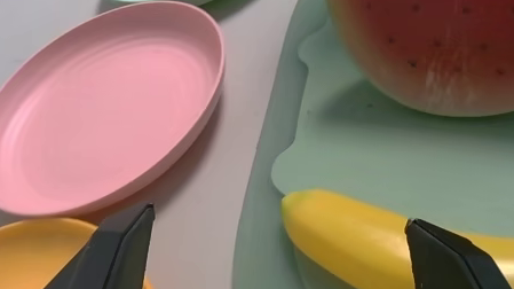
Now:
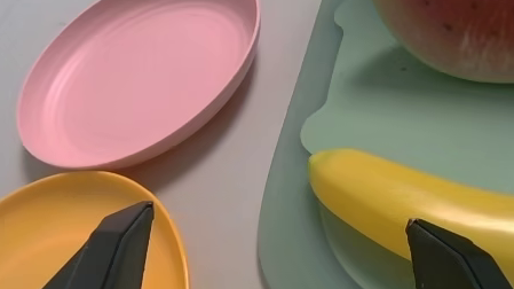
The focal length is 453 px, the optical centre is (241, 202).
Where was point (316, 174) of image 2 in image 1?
[290, 217]
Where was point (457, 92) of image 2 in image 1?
[423, 127]
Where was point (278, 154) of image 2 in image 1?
[249, 194]
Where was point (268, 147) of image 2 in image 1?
[238, 187]
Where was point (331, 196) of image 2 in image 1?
[307, 241]
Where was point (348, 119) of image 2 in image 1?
[318, 157]
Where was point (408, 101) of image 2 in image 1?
[376, 137]
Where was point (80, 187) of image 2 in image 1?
[42, 236]
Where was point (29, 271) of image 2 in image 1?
out of view
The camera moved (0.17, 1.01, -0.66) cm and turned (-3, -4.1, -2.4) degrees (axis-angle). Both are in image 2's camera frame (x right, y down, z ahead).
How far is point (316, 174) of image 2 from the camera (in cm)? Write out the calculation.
In image 1: (290, 217)
Lens distortion: small
With the camera's turn undone = (290, 217) rotated by (3, 4.1, 2.4) degrees = (323, 196)
Shift in y = 196 - 174 = 22 px
Pixels from centre = 196 - 202 = -6 px
Depth = (focal length * move down - pixels from centre * move ahead) / shift = (453 * 1.01 - (-6) * (-0.66)) / 22 = (457.53 - 3.96) / 22 = 453.57 / 22 = 20.6 cm
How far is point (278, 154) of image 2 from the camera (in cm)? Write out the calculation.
In image 1: (249, 194)
Lens distortion: small
With the camera's turn undone = (249, 194) rotated by (3, 4.1, 2.4) degrees = (282, 171)
Shift in y = 171 - 154 = 17 px
Pixels from centre = 171 - 202 = -31 px
Depth = (focal length * move down - pixels from centre * move ahead) / shift = (453 * 1.01 - (-31) * (-0.66)) / 17 = (457.53 - 20.46) / 17 = 437.07 / 17 = 25.7 cm
